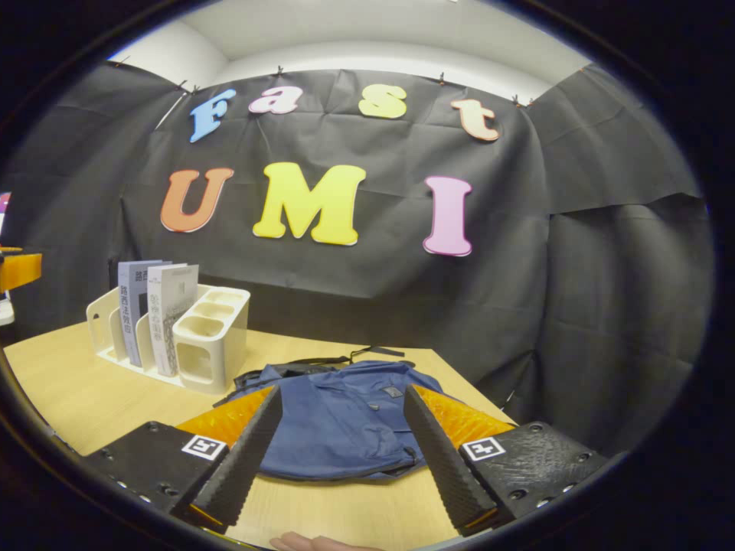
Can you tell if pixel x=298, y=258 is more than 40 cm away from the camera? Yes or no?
yes

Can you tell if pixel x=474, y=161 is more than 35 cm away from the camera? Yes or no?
yes

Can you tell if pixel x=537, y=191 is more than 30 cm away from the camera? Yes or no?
yes

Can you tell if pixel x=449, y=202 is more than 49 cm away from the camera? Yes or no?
yes

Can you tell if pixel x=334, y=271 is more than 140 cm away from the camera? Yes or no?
no

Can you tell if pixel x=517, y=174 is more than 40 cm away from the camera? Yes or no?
yes

